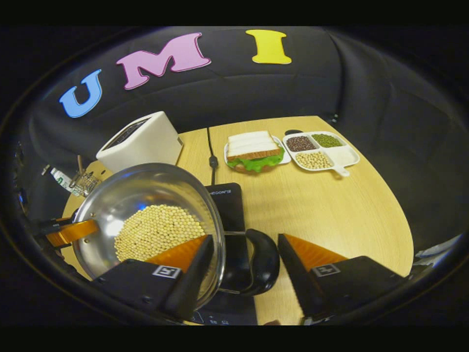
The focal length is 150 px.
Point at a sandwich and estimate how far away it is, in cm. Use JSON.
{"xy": [255, 153], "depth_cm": 26.5}
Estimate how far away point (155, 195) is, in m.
0.208
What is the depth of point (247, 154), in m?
0.267
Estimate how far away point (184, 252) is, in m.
0.102
